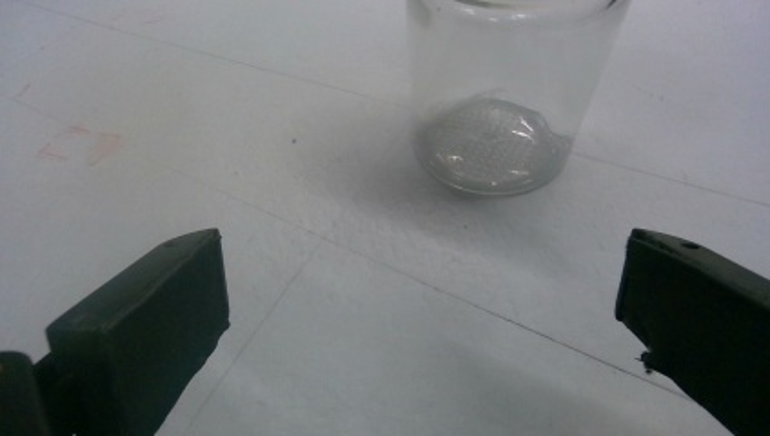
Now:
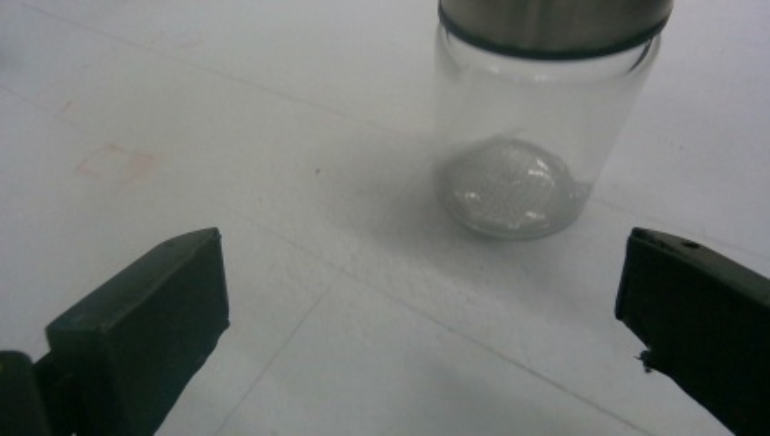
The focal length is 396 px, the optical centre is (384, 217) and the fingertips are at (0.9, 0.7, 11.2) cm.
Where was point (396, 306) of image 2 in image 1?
[381, 269]
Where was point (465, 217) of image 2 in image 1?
[448, 178]
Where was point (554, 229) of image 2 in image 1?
[538, 184]
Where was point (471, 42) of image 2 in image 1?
out of view
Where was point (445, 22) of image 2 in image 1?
out of view
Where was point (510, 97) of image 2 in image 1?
[486, 48]
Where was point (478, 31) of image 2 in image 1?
out of view
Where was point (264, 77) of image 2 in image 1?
[233, 49]
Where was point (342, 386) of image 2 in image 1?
[329, 352]
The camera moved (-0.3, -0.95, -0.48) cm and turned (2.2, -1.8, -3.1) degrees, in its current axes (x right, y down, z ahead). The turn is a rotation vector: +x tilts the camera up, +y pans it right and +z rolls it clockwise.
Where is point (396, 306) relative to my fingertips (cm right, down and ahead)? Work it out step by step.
Match in image 1: (381, 269)
Lens distortion: small
Corrected for the turn = (381, 269) rotated by (-2.2, 1.8, 3.1) degrees = (390, 285)
Shift in y = 285 − 306 = -21 px
Pixels from centre = 285 − 217 = 68 px
Depth = (focal length × move down − pixels from centre × move ahead) / shift = (396 × (-0.95) − 68 × (-0.48)) / (-21) = (-376.2 − (-32.64)) / (-21) = -343.56 / (-21) = 16.4 cm
Right of the camera = (x − centre x) × depth / focal length = (396 − 384) × 16.4 / 396 = 0.5 cm
Down from the camera = (y − centre y) × depth / focal length = (306 − 217) × 16.4 / 396 = 3.7 cm
From the fingertips = (right, down, depth) − fingertips = (0.5, 3.7, 16.4) − (0.9, 0.7, 11.2) = (-0.4, 3.0, 5.2) cm
Between the fingers? no
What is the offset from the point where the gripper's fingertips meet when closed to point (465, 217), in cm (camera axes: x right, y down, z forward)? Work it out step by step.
Match in image 1: (448, 178)
Lens distortion: small
Corrected for the turn = (448, 178) rotated by (-2.2, 1.8, 3.1) degrees = (462, 197)
Shift in y = 197 − 217 = -20 px
Pixels from centre = 197 − 217 = -20 px
Depth = (focal length × move down − pixels from centre × move ahead) / shift = (396 × (-0.95) − (-20) × (-0.48)) / (-20) = (-376.2 − 9.6) / (-20) = -385.8 / (-20) = 19.3 cm
Right of the camera = (x − centre x) × depth / focal length = (465 − 384) × 19.3 / 396 = 3.9 cm
Down from the camera = (y − centre y) × depth / focal length = (217 − 217) × 19.3 / 396 = 0.0 cm
From the fingertips = (right, down, depth) − fingertips = (3.9, 0.0, 19.3) − (0.9, 0.7, 11.2) = (3.0, -0.7, 8.1) cm
Between the fingers? no
